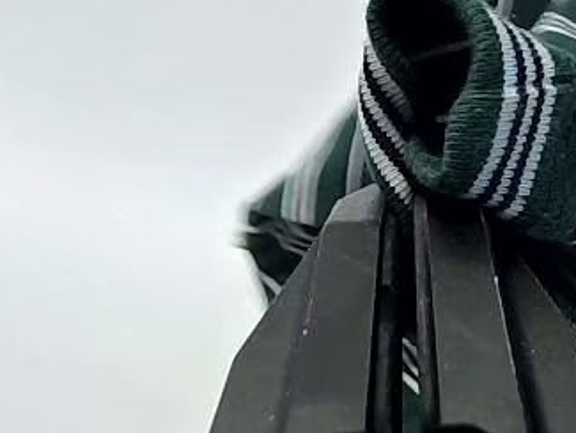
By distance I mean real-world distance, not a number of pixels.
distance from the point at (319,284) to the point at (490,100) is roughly 34 mm
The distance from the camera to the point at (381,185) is 81 mm.
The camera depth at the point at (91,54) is 344 mm.
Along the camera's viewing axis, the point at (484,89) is 69 mm out.
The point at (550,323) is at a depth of 61 mm.
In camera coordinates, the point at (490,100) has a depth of 69 mm.
